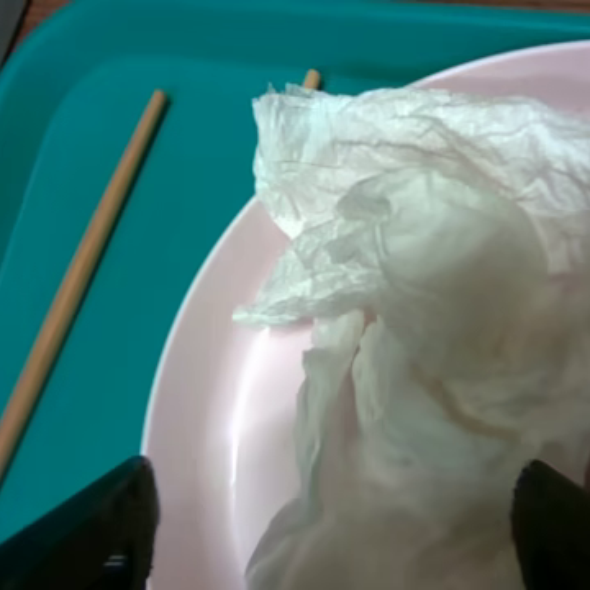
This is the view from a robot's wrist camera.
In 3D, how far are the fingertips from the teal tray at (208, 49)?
136 millimetres
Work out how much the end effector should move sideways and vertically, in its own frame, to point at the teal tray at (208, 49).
39 millimetres to the left / 71 millimetres up
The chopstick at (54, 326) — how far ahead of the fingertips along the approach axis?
77 millimetres
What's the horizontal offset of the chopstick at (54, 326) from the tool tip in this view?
89 millimetres to the left
